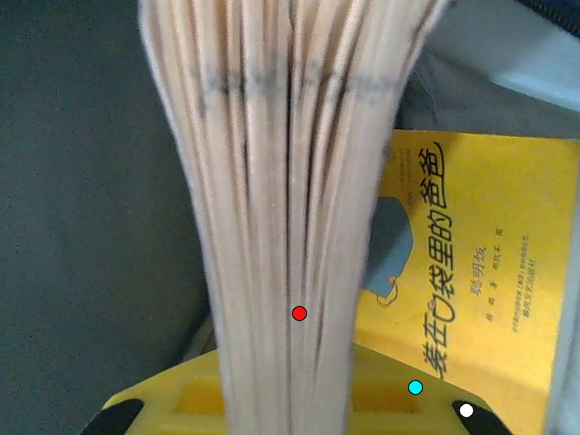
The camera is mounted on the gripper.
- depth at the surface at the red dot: 0.056 m
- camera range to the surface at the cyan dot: 0.068 m
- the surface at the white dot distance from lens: 0.062 m
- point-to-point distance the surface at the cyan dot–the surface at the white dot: 0.009 m
